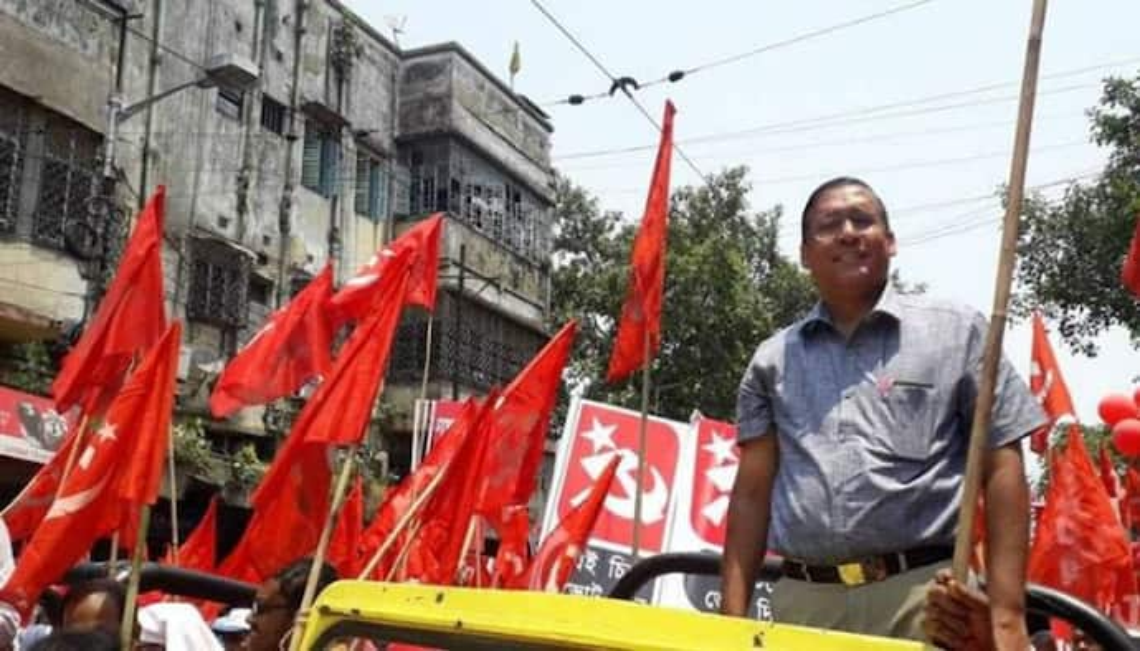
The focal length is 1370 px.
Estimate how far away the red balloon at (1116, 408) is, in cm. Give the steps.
Opposite edges: (1097, 410), (1139, 410)
Actual span ≈ 29.2 cm
Span in the image = 1139 - 1097 = 42 px
Depth = focal length * actual span / span in the image = 1370 * 29.2 / 42 = 952.5 cm
